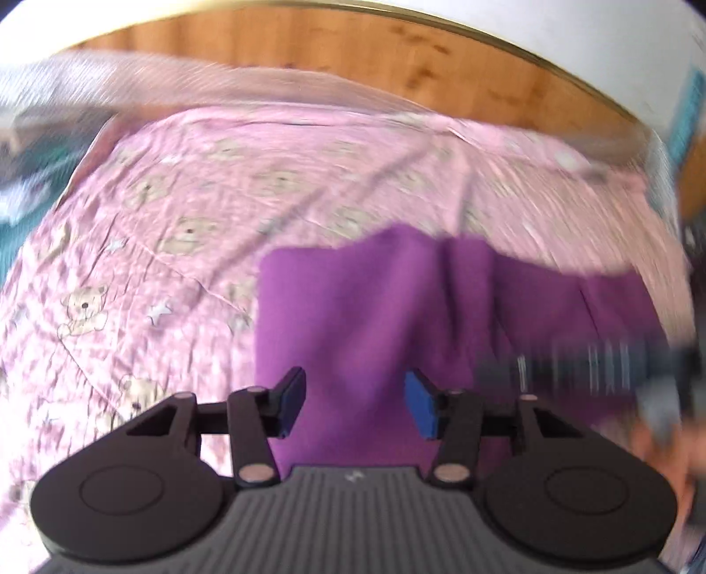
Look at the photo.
In terms of distance to the camera, which is greater: pixel [565, 519] or pixel [511, 123]? Reply in plain English.
Pixel [511, 123] lies farther out.
From where this photo was taken, how far away is pixel [542, 330], in inches? Reply in plain English.
The camera is 11.3 inches from pixel [542, 330].
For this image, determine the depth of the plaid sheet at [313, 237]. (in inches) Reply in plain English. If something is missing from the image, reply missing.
missing
Please compute the straight-line distance between the pink sheet at [176, 212] and pixel [231, 320]. (in inches) Reply in plain English. If something is missing from the image, reply missing.
Straight line: 6.7 inches.
Locate a wooden headboard with one point. If something is missing from the image, reply missing.
[308, 39]
